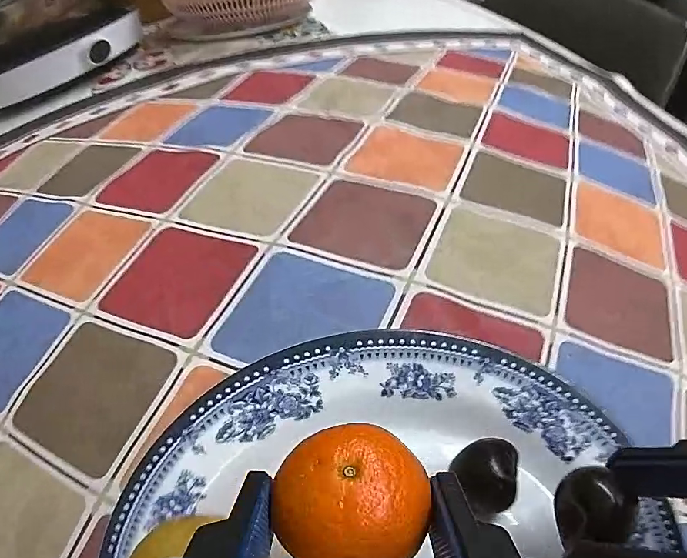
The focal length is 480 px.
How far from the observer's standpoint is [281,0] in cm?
48.7

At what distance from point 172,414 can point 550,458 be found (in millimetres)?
156

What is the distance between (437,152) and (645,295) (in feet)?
0.552

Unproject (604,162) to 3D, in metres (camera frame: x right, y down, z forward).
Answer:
(0.207, -0.103, 0.334)

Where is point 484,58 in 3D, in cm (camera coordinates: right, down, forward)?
(15.3, -25.3, 47.7)

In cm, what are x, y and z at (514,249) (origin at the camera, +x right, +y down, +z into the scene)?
(9.5, -1.9, 25.3)

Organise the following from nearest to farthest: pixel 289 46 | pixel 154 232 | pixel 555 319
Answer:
pixel 555 319 < pixel 154 232 < pixel 289 46

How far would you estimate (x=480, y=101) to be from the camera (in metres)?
0.388

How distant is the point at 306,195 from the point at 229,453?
0.555 ft

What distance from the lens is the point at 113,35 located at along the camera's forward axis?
454 mm

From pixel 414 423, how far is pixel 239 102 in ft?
1.043

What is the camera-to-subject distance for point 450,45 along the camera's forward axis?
50.5 cm

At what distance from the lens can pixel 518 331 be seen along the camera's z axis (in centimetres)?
21.4

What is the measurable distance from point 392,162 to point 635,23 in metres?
0.506

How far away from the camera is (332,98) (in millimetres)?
382

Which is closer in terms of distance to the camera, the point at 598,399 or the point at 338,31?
the point at 598,399

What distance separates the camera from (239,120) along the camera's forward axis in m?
0.358

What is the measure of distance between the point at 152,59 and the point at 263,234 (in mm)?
388

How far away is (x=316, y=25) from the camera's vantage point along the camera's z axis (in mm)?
554

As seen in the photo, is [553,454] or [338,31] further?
[338,31]

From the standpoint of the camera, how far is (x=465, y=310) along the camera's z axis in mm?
222

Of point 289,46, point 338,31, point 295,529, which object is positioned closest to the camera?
point 295,529

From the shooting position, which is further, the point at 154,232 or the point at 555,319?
the point at 154,232
